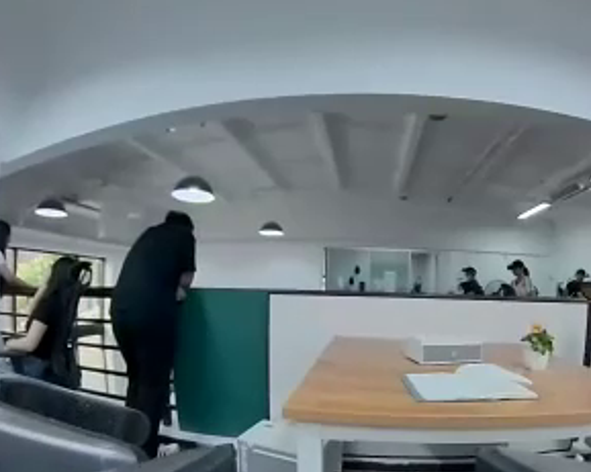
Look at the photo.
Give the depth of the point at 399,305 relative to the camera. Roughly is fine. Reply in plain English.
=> Its depth is about 1.5 meters.
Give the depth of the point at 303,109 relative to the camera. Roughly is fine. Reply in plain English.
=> Its depth is about 2.1 meters.
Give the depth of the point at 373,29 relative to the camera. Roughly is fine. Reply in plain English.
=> Its depth is about 1.9 meters.
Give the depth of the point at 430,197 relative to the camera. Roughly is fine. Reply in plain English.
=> Its depth is about 6.1 meters.
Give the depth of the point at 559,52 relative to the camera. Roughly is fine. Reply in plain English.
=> Its depth is about 1.6 meters.
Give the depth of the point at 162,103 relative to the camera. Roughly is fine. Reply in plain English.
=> Its depth is about 2.1 meters.
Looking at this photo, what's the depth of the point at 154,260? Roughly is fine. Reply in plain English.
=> The point at 154,260 sits about 1.7 meters away.
